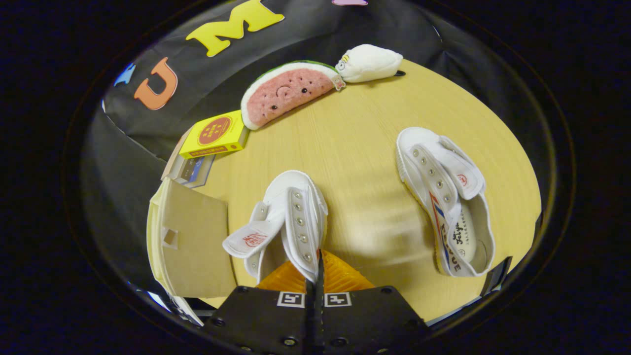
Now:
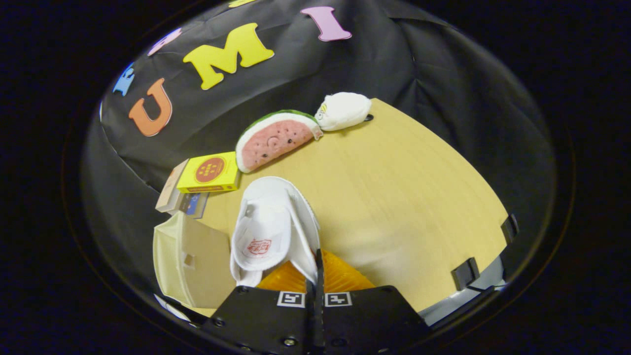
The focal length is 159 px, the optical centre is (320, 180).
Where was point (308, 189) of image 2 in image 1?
[325, 144]
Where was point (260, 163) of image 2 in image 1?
[268, 117]
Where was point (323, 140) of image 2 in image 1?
[345, 91]
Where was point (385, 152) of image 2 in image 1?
[424, 107]
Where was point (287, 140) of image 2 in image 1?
[300, 89]
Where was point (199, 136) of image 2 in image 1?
[208, 101]
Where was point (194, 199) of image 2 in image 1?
[198, 164]
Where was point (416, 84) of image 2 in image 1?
[445, 55]
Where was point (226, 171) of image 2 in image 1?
[230, 129]
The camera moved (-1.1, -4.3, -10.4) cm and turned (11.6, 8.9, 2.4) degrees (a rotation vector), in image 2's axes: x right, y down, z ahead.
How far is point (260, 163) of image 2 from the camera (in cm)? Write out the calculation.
Same point in image 1: (268, 117)
Lens distortion: too large to triangulate
Estimated depth: about 49.3 cm
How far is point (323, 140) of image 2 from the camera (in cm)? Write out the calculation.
Same point in image 1: (345, 91)
Lens distortion: too large to triangulate
Estimated depth: about 53.6 cm
